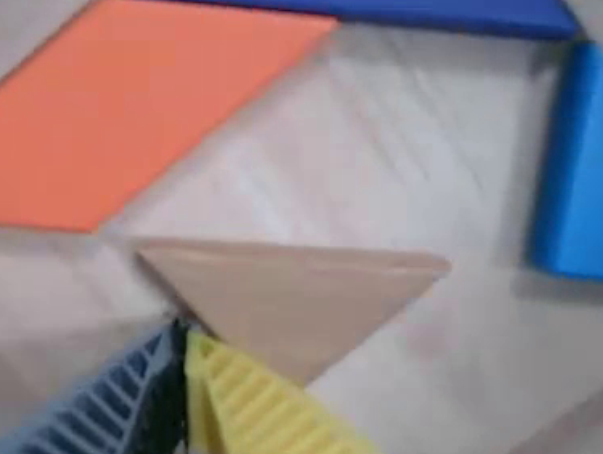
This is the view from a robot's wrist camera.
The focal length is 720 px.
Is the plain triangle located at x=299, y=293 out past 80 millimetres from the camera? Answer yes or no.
yes
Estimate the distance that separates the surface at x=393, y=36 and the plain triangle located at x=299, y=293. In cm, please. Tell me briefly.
Straight-line distance, the surface at x=393, y=36 to the plain triangle located at x=299, y=293: 4.4 centimetres.
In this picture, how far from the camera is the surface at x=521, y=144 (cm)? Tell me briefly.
The surface at x=521, y=144 appears at a camera distance of 12.3 centimetres.
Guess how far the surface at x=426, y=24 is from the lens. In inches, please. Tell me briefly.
The camera sees the surface at x=426, y=24 at a depth of 4.5 inches.
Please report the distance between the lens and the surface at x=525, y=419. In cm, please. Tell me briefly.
The surface at x=525, y=419 appears at a camera distance of 13.2 centimetres.
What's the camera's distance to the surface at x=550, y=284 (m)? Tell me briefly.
Measured from the camera, the surface at x=550, y=284 is 0.127 metres away.
